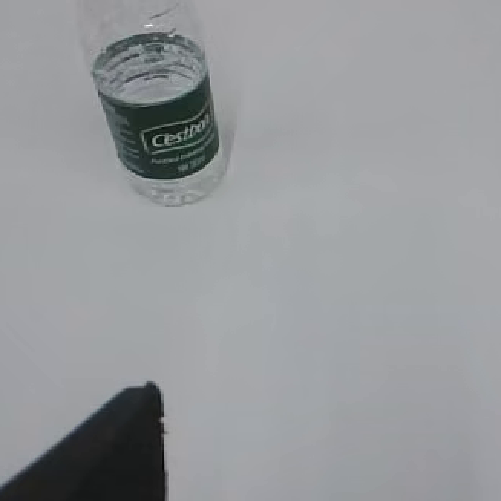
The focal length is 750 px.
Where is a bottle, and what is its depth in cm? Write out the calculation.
Position in the image: (153, 68)
Edges: (90, 68), (203, 40)
Size in the image = √((203 − 90)² + (68 − 40)²) = 116 px
Actual size ≈ 5.7 cm
Distance from the camera = focal length × actual size ÷ size in the image = 750 × 5.7 ÷ 116 = 36.9 cm
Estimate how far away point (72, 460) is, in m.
0.095
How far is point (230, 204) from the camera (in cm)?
44.0
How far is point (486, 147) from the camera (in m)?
0.472
